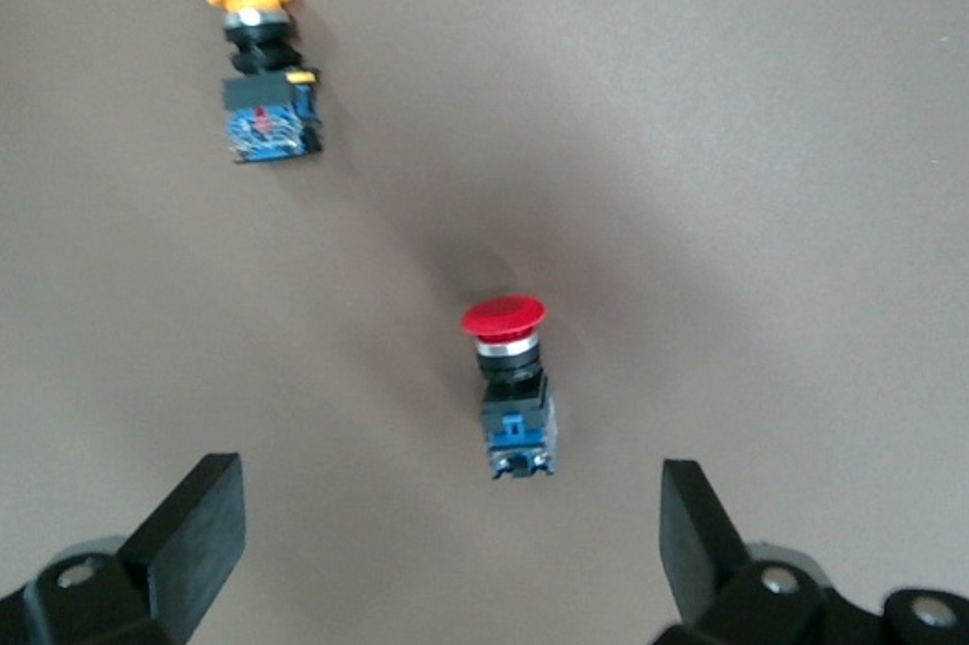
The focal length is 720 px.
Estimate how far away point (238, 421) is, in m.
0.375
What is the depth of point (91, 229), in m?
0.370
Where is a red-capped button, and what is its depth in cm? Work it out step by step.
Location: (503, 319)
Edges: (463, 318), (544, 318)
Apparent size = 544 - 463 = 81 px
Real size ≈ 3.6 cm
Depth = focal length · real size / apparent size = 720 · 3.6 / 81 = 32.0 cm
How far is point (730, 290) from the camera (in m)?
0.334
